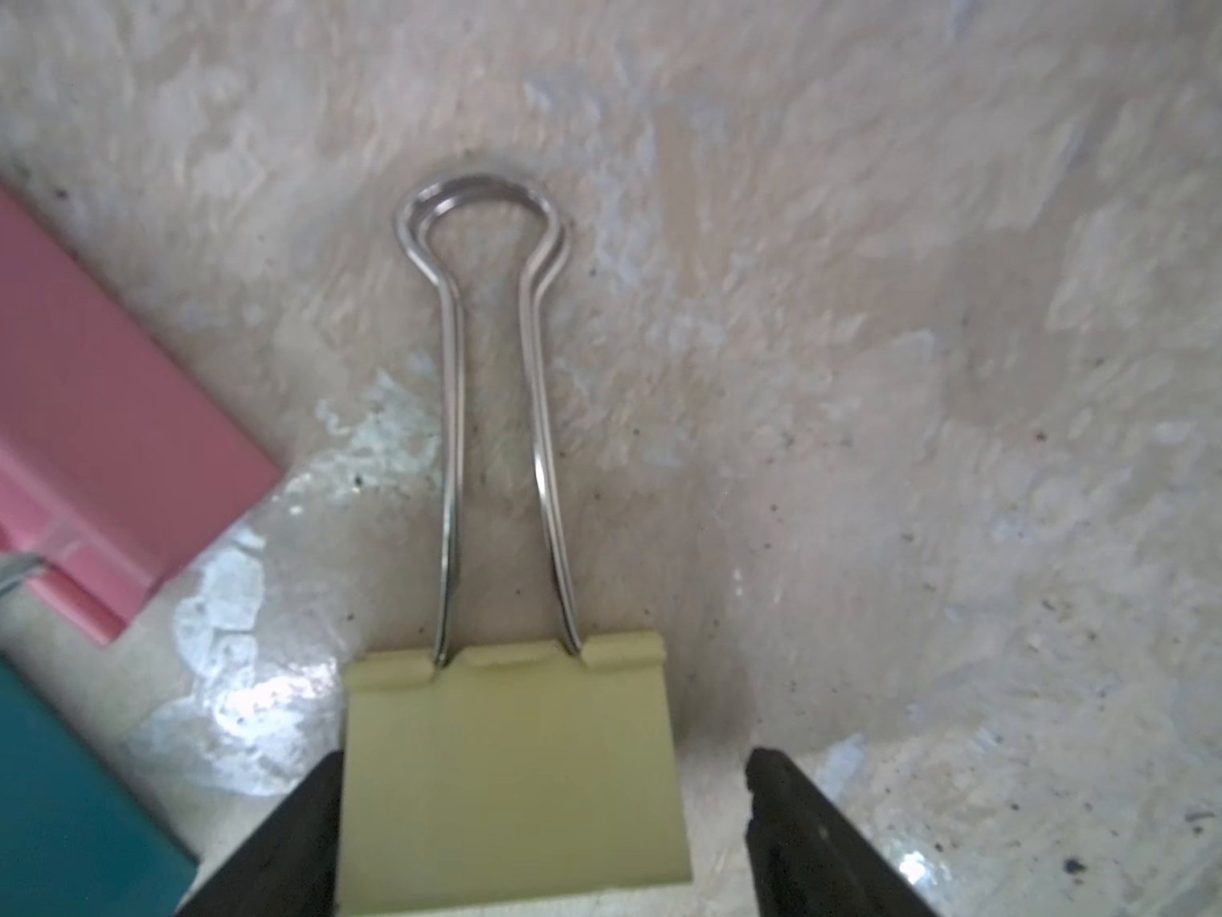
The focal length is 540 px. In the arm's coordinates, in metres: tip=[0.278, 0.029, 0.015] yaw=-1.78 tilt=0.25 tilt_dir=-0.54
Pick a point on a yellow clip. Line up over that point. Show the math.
Yellow clip: at (511, 802)
Where the gripper would land: (560, 787)
Error right in the picture ≈ -0.009 m
Error up in the picture ≈ 0.009 m, after correcting for the viewing angle (in raw pixels, the point is below the landing spot)
Picture right, in the arm's axes = (cos(yaw), sin(yaw)) = (cos(-1.78), sin(-1.78)) = (-0.208, -0.978)
Picture up, in the arm's axes = (-sin(yaw), cos(yaw)) = (0.978, -0.208)
Move = error right * picture right + error up * picture up = -0.009 * (-0.208, -0.978) + 0.009 * (0.978, -0.208) = (0.011, 0.007) m
New position = tip + move = (0.278, 0.029) + (0.011, 0.007) = (0.289, 0.036) m
Distance to move = sqrt(0.011^2 + 0.007^2) = 0.013 m
Lined up to begin with (within 0.02 m)? 0.013 < 0.02, so yes
